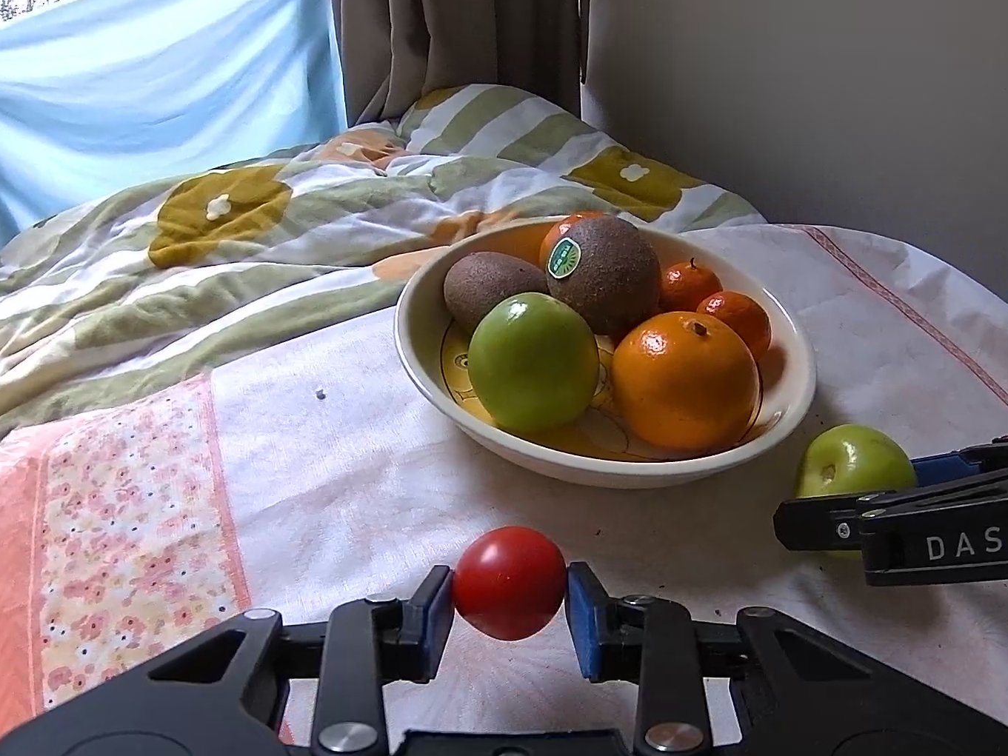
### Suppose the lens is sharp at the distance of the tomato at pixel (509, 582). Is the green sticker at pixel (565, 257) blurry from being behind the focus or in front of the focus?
Behind the focus.

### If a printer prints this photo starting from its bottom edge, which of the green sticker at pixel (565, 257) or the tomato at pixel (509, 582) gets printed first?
The tomato.

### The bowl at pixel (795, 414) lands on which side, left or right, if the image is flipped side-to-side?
Left.

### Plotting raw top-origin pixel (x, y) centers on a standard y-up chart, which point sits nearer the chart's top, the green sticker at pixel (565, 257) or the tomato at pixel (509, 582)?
The tomato.

